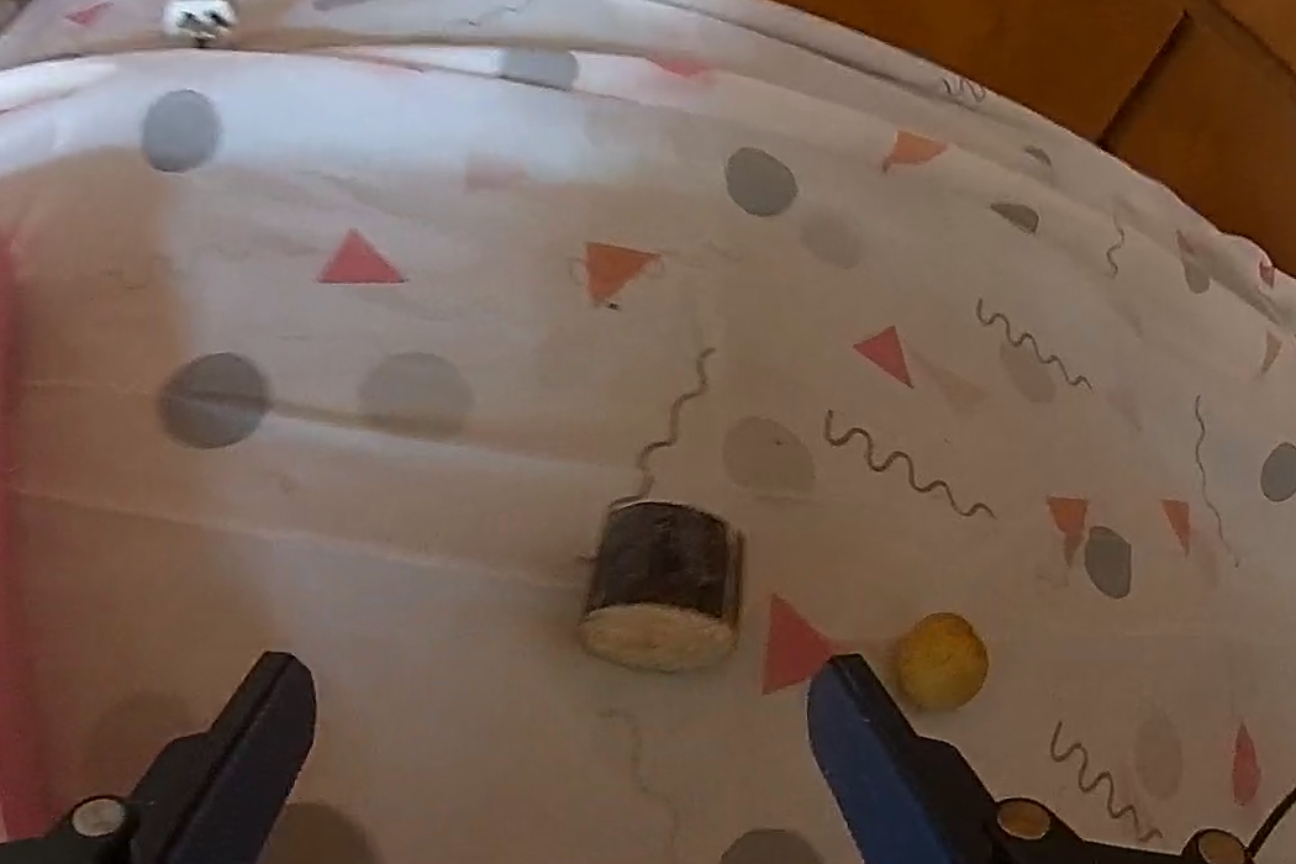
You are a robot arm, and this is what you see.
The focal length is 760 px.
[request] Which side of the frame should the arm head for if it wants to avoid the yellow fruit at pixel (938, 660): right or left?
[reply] left
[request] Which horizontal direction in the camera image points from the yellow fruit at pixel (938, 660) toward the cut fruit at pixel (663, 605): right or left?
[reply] left
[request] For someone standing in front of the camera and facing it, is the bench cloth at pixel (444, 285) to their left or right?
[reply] right
